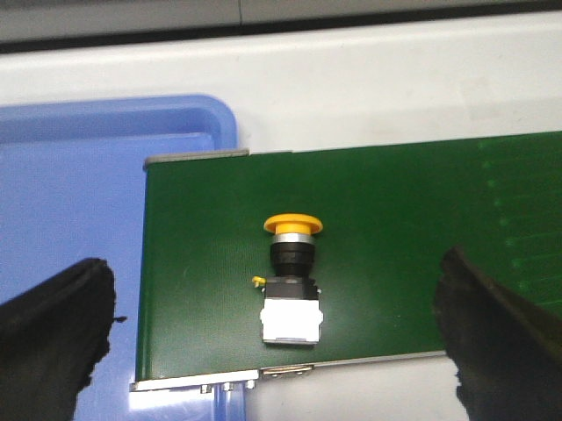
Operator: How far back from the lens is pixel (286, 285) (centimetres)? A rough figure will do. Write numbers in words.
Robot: Twenty-seven centimetres
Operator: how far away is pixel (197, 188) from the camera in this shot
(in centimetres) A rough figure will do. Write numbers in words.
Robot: Thirty-one centimetres
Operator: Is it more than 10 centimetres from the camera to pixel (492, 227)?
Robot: Yes
